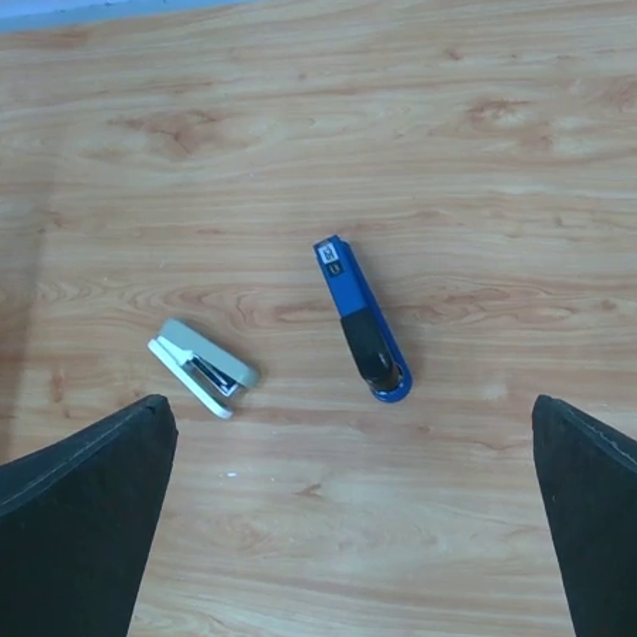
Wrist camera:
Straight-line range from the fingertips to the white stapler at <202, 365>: 42.0 centimeters.
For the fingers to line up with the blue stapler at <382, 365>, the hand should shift 2.8 centimeters to the right.
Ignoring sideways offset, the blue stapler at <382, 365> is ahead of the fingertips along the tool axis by 20.4 centimeters.
